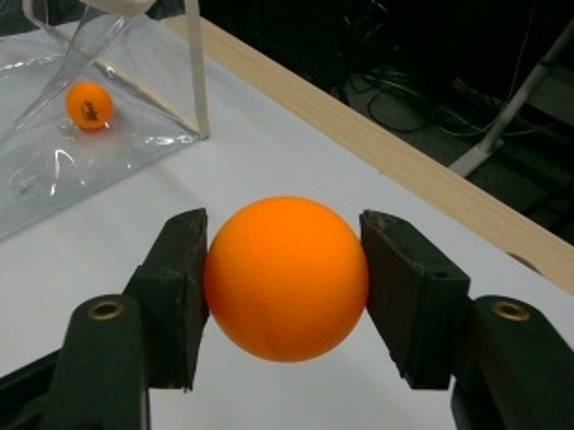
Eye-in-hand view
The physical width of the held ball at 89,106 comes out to 4 centimetres.
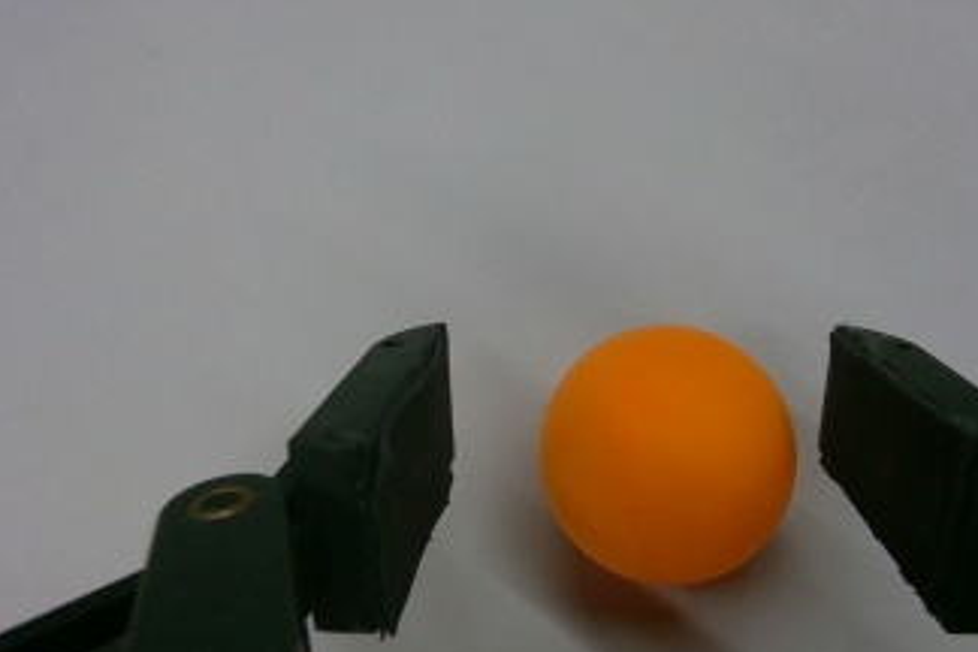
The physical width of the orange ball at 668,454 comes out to 4 centimetres.
